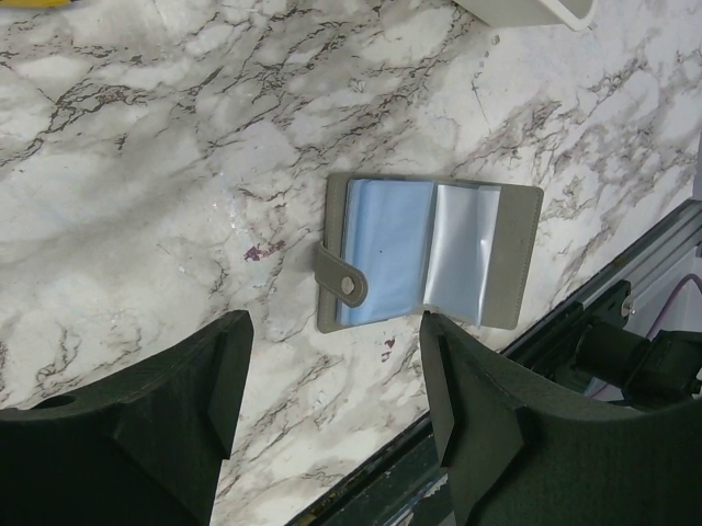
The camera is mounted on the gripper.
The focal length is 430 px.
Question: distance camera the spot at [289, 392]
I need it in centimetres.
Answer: Somewhere near 28.8 cm.

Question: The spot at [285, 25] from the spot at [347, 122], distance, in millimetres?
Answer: About 60 mm, straight-line.

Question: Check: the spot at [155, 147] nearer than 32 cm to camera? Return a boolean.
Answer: true

